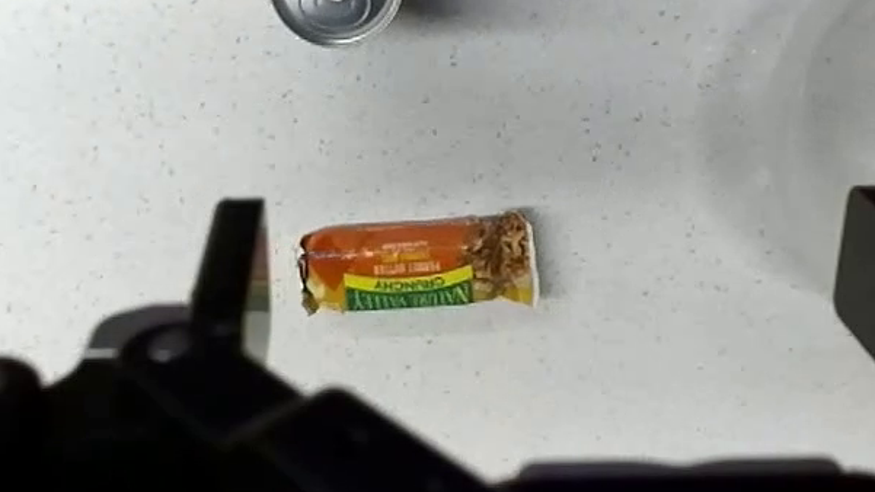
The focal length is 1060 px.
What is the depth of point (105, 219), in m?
0.569
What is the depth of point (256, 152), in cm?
55.5
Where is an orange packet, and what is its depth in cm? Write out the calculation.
Location: (386, 267)
Edge pixels: (300, 266), (535, 257)
Apparent size = sqrt((535 - 300)**2 + (266 - 257)**2) = 235 px
Physical size ~ 12.1 cm
Depth = focal length * physical size / apparent size = 1060 * 12.1 / 235 = 54.6 cm
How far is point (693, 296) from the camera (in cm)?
57.9
